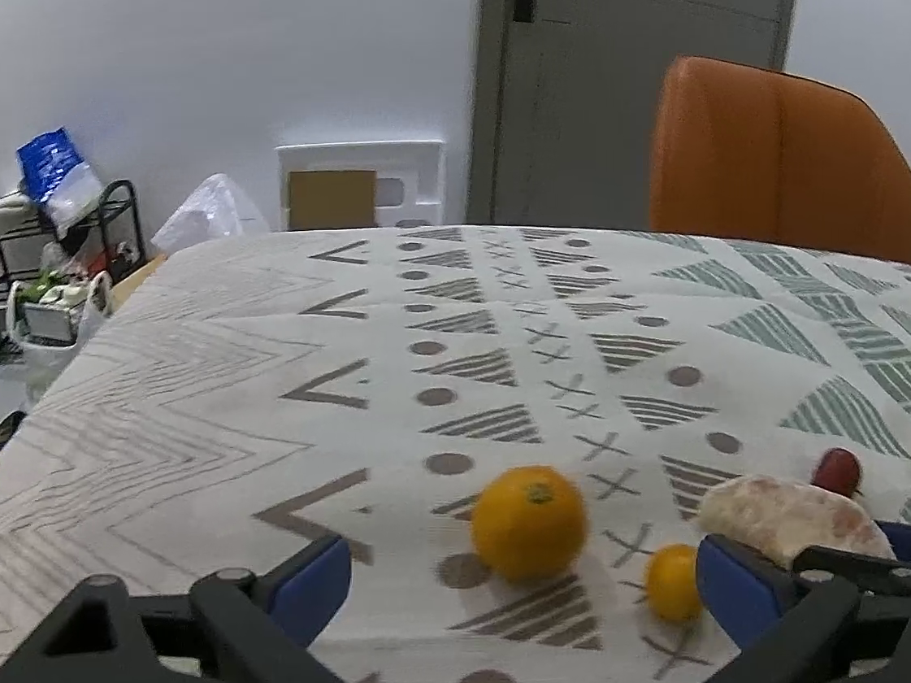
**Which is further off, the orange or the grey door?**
The grey door sits farther back.

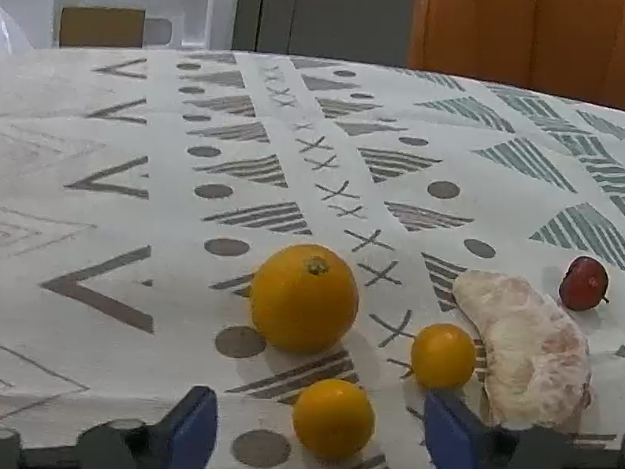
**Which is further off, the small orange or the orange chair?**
The orange chair sits farther back.

